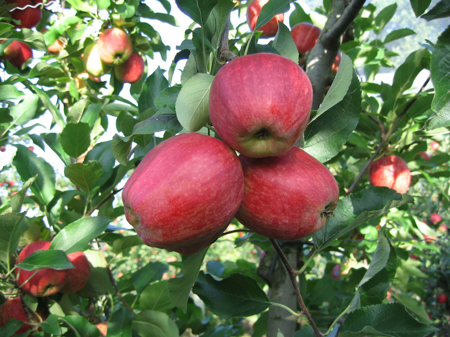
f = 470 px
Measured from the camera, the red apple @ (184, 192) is 28.6 centimetres away.
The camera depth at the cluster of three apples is 29.4 centimetres.
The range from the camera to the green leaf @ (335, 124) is 35.8 centimetres.
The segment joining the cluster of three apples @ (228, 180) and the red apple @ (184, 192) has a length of 2.9 centimetres.
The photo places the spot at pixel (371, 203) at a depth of 37.1 centimetres.
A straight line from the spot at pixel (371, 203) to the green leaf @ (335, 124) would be 7.1 centimetres long.
